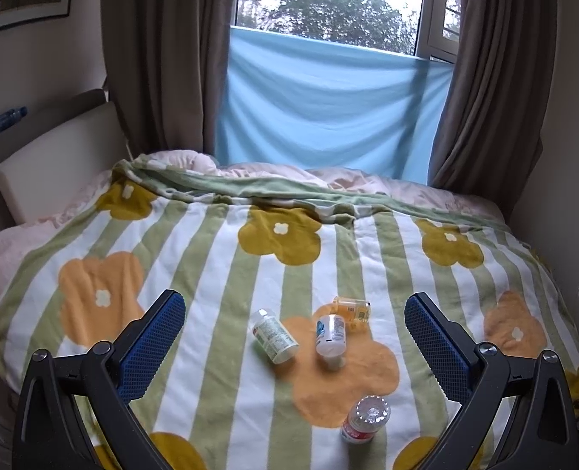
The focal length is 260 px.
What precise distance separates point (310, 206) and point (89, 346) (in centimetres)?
72.9

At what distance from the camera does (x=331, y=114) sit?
43.68 inches

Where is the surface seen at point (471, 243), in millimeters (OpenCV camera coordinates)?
(618, 39, 739)

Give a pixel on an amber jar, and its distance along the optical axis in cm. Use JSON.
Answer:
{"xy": [352, 308], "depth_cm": 54.7}

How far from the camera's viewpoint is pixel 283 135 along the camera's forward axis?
1187mm

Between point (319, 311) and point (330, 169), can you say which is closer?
point (319, 311)

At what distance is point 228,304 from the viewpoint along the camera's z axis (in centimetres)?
58.6

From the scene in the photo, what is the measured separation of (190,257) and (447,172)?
113.3 cm

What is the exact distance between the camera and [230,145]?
1.230 meters

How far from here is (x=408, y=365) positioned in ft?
1.577

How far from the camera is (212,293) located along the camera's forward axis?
0.601 meters

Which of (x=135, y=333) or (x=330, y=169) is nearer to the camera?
(x=135, y=333)

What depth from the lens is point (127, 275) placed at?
1.815 feet

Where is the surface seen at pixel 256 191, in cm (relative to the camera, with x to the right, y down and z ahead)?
(-11.1, -14.2, 85.3)

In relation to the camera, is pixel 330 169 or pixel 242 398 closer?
pixel 242 398

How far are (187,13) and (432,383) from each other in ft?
4.397

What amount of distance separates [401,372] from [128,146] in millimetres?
1344

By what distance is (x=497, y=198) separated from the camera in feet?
3.530
